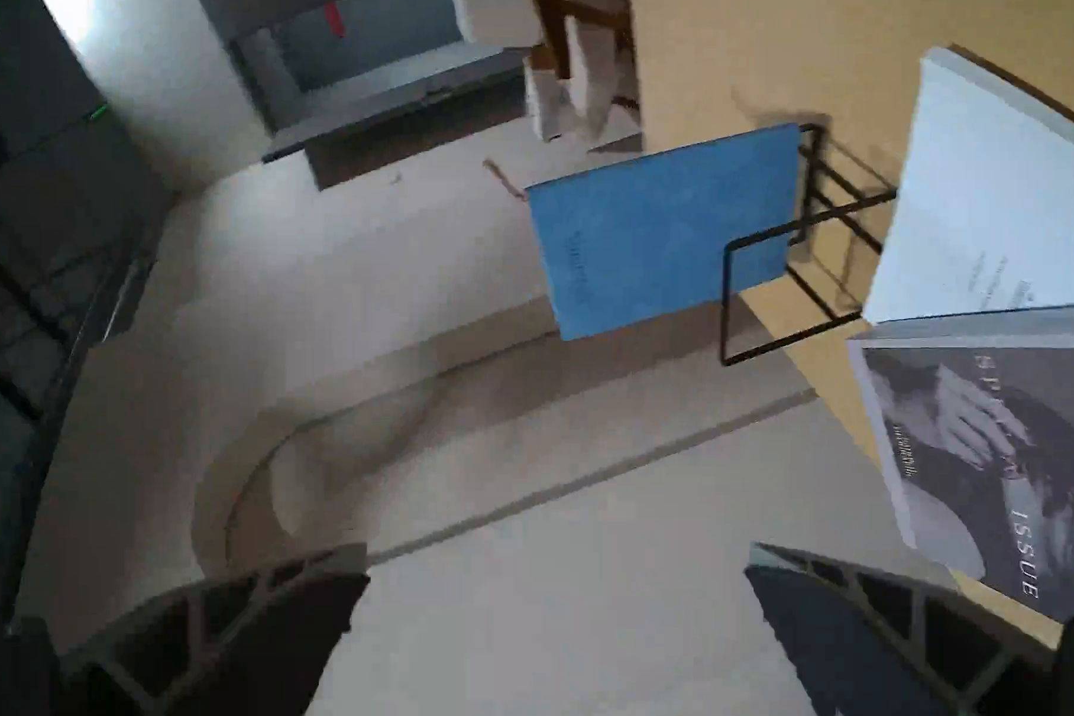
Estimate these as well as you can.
Input: Which side of the blue book @ 659,230, left or right from the camera's view, can a gripper come in from sideways with no risk of bumping the large thin white book @ 1009,196?
Output: left
Input: If the large thin white book @ 1009,196 started tipping sideways toward the blue book @ 659,230, which side of the large thin white book @ 1009,196, left or right as the camera sees it, would need a brace?
Output: left
Input: If the camera's view of one object were obstructed by the other after lining them up, which would be doing the obstructing, the blue book @ 659,230 or the large thin white book @ 1009,196?
Output: the large thin white book
